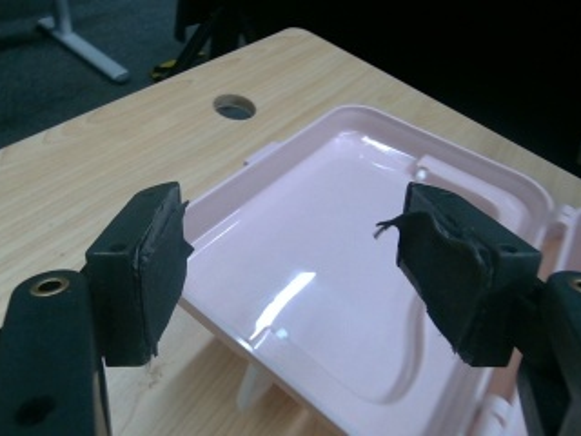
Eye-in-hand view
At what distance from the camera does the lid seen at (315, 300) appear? About 8.9 in.
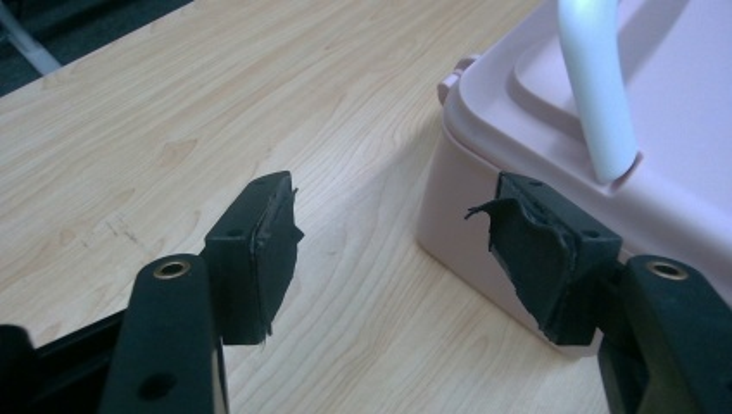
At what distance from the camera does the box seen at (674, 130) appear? About 6.2 in.
